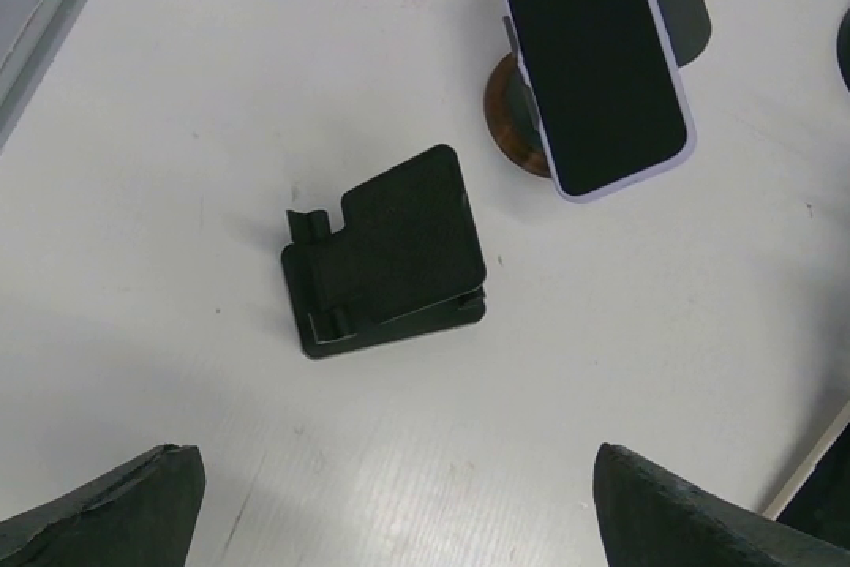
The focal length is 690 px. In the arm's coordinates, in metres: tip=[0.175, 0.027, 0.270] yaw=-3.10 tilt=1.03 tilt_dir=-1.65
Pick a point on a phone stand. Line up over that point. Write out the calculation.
Phone stand: pixel (506, 114)
Going straight down, the gripper lands at: (316, 467)
Error right in the picture ≈ 0.116 m
Error up in the picture ≈ 0.223 m
Picture right, in the arm's axes = (cos(yaw), sin(yaw)) = (cos(-3.10), sin(-3.10)) = (-0.999, -0.042)
Picture up, in the arm's axes = (-sin(yaw), cos(yaw)) = (0.042, -0.999)
Move = error right * picture right + error up * picture up = 0.116 * (-0.999, -0.042) + 0.223 * (0.042, -0.999) = (-0.107, -0.228) m
Goal = tip + move = (0.175, 0.027) + (-0.107, -0.228) = (0.068, -0.201) m
Distance to move = sqrt((-0.107)^2 + (-0.228)^2) = 0.252 m
Lined up before moving (within 0.02 m)? 0.252 >= 0.02, so no
